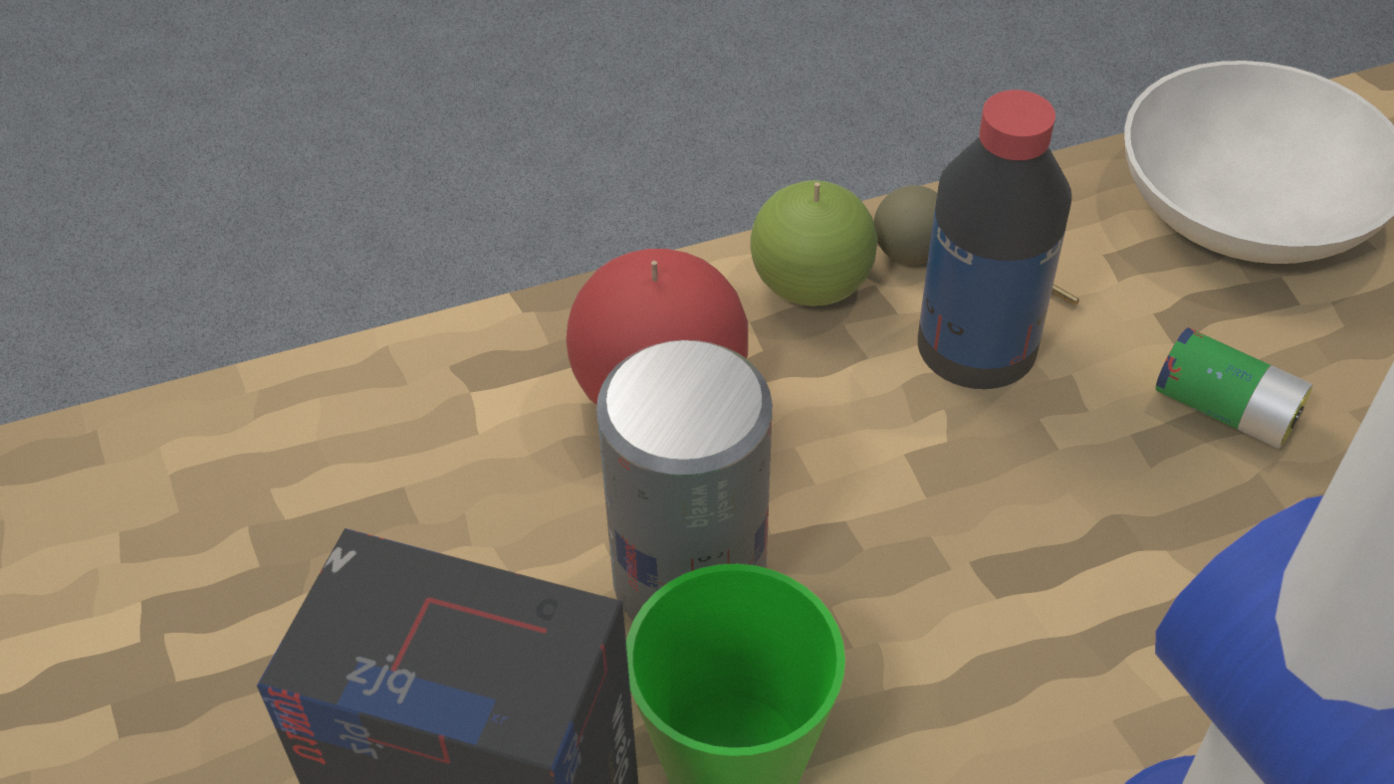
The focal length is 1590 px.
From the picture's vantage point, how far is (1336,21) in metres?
2.477

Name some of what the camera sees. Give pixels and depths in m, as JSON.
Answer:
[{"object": "can", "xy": [683, 465], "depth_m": 0.577}, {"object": "cup", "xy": [735, 675], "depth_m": 0.638}]

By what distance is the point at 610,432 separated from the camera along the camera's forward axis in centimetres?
58.7

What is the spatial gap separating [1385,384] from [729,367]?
27.0 cm

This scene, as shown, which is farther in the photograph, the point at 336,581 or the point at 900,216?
the point at 900,216

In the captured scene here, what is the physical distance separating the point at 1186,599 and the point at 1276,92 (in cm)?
48.1

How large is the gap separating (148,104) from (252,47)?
0.620 feet

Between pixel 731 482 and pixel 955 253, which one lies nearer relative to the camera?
pixel 731 482

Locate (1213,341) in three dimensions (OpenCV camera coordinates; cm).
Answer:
(23.7, -2.3, 73.2)

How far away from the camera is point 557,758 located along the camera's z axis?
1.491 feet

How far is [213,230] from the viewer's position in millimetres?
2204

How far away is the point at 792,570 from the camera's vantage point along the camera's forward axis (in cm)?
69.1

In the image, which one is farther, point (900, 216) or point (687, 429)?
point (900, 216)

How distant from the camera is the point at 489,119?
2.349m

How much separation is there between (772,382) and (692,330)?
0.083 metres

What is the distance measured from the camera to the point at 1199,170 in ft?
2.782

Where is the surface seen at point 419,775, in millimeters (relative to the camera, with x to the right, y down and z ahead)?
(-84, 117, 484)

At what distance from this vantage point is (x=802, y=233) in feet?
2.466
